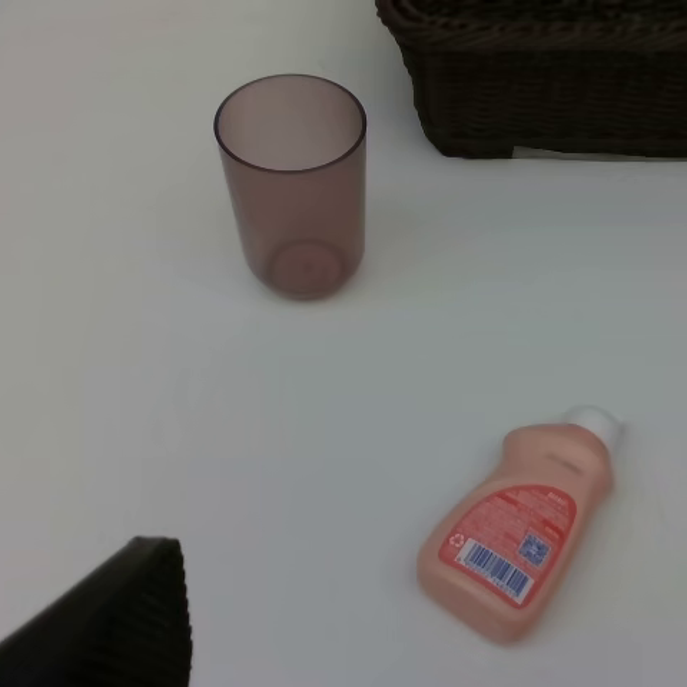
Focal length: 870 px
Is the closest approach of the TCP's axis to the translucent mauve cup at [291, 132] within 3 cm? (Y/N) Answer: N
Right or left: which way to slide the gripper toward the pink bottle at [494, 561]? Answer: Should be right.
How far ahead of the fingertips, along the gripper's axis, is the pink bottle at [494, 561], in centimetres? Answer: About 19.0 cm, forward only.
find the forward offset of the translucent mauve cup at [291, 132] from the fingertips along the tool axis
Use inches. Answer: 13.6 in along the approach axis.
